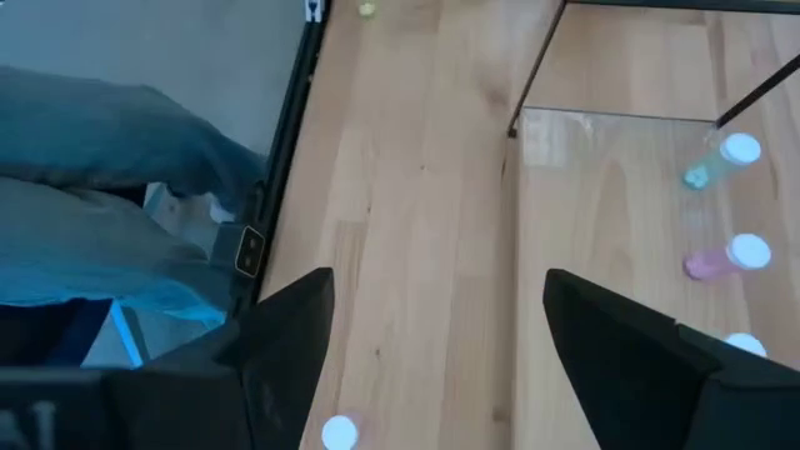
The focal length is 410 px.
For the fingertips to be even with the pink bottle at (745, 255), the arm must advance 0.18 meters.
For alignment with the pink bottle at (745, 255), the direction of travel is right.
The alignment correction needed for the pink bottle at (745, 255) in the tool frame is 0.25 meters right and 0.07 meters down.
